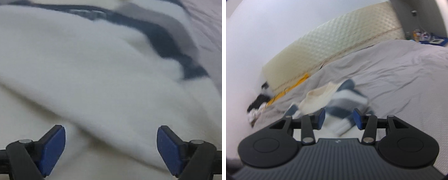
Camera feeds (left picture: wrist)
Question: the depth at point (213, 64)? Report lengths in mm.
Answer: 448 millimeters

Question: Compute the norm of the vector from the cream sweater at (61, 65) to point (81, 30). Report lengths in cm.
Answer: 6.1 centimeters

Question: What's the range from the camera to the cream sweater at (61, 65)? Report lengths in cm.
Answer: 26.2 centimeters

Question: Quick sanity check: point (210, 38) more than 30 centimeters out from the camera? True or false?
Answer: true

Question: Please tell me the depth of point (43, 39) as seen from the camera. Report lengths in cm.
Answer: 27.8 centimeters

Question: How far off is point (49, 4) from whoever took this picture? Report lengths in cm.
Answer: 39.1 centimeters

